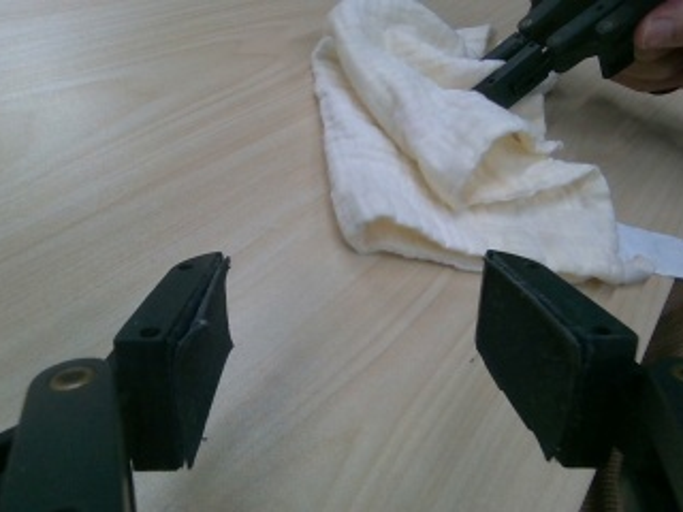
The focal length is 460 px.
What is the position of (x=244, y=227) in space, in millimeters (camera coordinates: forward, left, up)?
(185, 39, 12)

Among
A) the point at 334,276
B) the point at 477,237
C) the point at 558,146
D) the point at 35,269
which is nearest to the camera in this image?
the point at 35,269

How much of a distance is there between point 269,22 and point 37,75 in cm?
14.0

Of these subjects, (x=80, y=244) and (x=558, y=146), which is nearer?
(x=80, y=244)

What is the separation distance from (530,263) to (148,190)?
0.479 ft

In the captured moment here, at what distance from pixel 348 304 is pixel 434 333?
0.035 metres

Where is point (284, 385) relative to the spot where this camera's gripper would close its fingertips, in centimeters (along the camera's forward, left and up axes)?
(3.8, 2.1, -3.6)

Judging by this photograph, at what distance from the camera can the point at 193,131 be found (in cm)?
20.8

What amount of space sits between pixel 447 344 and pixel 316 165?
0.100 m

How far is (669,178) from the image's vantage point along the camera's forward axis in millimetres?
306

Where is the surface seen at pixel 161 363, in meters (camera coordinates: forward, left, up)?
(0.067, 0.027, -0.016)

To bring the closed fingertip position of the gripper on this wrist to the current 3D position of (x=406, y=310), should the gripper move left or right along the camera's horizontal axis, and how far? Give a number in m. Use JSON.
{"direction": "right", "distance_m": 0.023}

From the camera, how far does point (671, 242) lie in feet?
0.854

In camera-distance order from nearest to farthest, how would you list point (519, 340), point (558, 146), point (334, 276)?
point (519, 340) → point (334, 276) → point (558, 146)

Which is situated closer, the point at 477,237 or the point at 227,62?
the point at 477,237

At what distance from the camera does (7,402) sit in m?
0.123

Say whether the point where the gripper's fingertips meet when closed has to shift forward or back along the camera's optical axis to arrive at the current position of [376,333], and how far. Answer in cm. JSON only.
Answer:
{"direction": "forward", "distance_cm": 6.0}

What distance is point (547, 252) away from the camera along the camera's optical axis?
0.222 metres

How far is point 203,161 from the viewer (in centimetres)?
19.9

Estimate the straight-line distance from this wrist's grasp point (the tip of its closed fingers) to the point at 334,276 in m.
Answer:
0.071

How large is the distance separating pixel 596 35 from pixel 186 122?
20.9 centimetres

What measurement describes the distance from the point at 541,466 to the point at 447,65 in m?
0.207

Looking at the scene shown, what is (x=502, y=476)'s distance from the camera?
6.10 inches

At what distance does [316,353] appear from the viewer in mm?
161

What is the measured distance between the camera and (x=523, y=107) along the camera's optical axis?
0.277m

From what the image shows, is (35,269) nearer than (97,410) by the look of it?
No

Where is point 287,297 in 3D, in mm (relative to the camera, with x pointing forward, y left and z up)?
(171, 21, -15)
